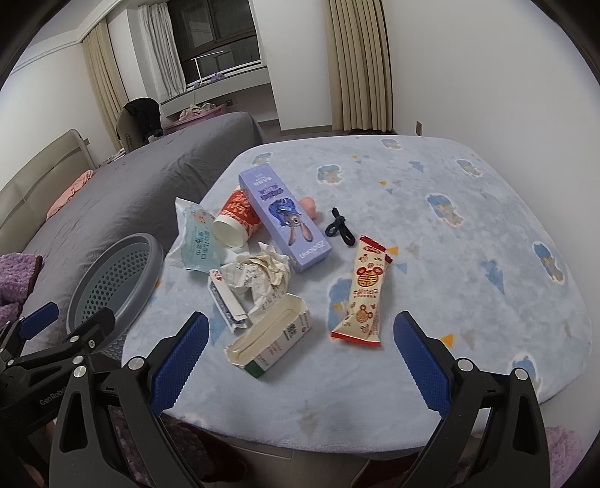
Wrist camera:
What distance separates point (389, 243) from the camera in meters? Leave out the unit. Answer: 0.290
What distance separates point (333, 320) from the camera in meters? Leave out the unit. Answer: 0.231
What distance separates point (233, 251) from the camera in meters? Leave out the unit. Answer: 0.317
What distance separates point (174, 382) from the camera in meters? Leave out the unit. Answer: 0.070
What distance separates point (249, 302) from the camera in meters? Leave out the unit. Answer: 0.261
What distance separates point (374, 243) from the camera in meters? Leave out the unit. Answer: 0.264
